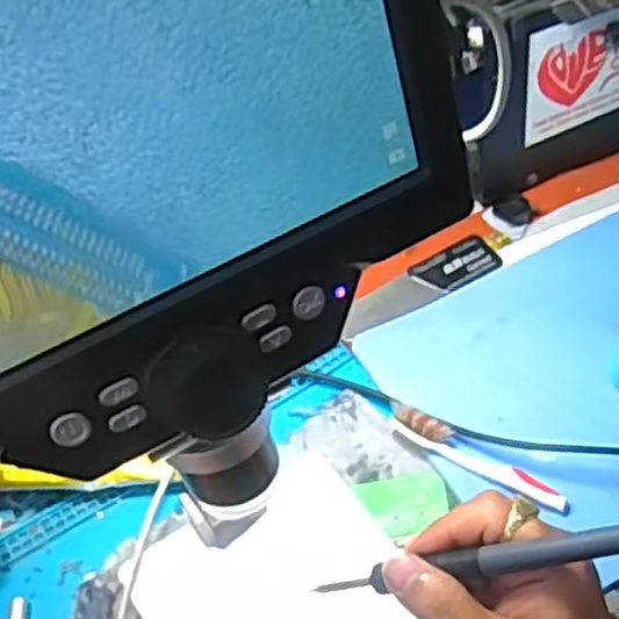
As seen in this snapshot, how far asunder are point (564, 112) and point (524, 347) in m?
0.159

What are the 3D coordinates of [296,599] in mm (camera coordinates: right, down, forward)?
(-7, 146, 416)

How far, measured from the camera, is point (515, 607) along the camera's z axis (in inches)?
12.88

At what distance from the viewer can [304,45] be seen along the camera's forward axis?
21.3cm

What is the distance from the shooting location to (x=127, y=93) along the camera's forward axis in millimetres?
201

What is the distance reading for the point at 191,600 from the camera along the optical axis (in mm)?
423

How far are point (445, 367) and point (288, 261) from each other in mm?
281

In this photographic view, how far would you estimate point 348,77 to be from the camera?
0.725ft

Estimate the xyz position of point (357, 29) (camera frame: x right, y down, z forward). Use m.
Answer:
(0.013, -0.065, 0.217)

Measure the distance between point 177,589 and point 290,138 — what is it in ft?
0.924

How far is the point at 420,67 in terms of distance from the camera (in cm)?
22.4

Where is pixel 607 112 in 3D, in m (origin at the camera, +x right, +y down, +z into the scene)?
(0.198, -0.130, 0.561)

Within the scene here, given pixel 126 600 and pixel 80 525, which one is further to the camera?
pixel 80 525

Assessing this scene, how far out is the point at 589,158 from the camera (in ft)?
1.919

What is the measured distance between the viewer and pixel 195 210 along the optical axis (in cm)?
21.7

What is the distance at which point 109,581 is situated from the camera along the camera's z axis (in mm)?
442

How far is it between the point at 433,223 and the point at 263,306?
0.055 metres

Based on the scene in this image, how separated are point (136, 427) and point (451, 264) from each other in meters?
0.351

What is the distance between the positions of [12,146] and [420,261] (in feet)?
1.252
